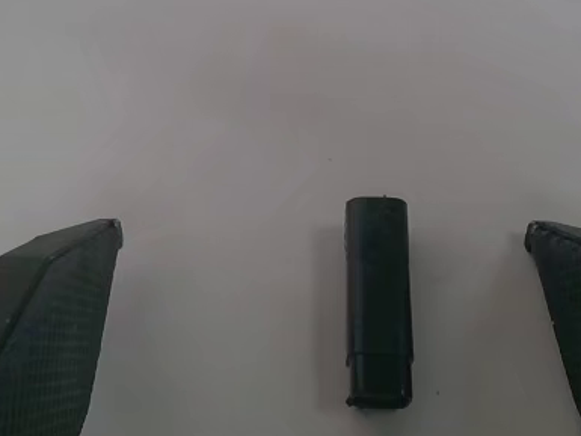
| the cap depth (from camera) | 3.7 inches |
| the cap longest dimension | 1.3 inches |
